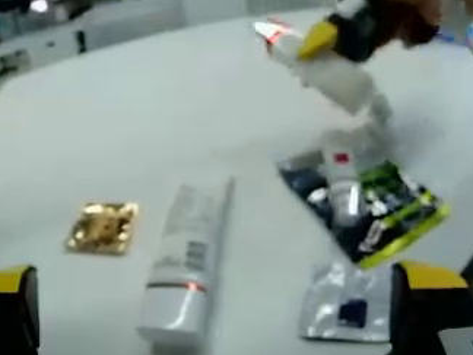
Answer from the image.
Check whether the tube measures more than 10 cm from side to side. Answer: nope
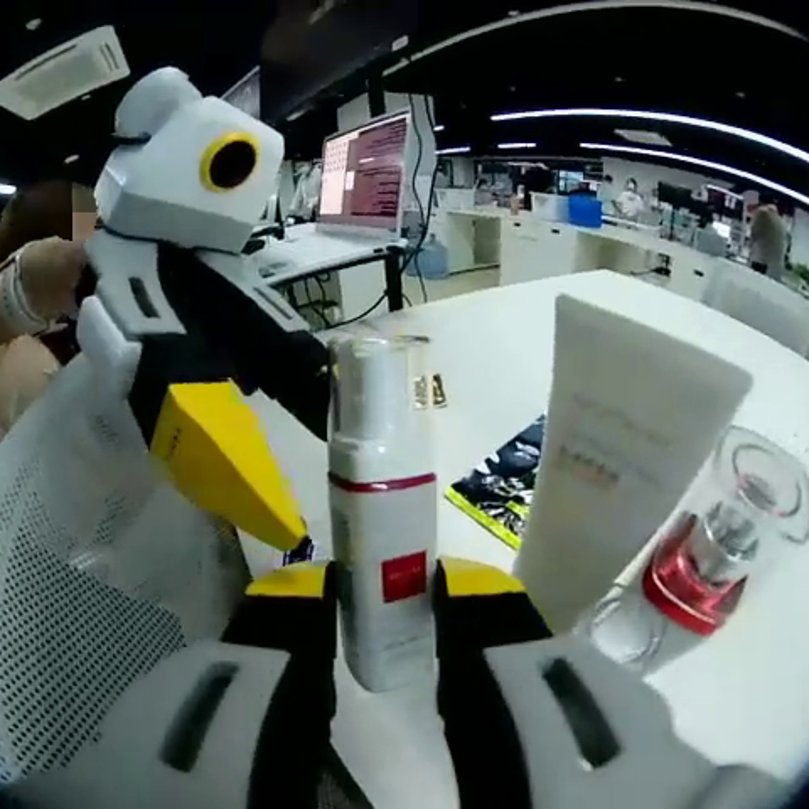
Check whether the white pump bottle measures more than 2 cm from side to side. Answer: yep
